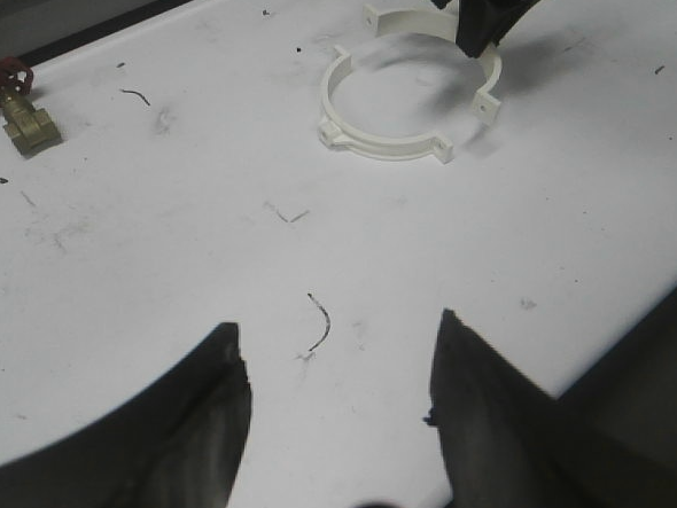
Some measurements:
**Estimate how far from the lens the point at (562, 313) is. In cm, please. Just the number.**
38.2

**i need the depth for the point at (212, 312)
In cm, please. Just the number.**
38.2

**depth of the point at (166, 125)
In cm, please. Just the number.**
47.1

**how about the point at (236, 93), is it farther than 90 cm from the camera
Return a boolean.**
false

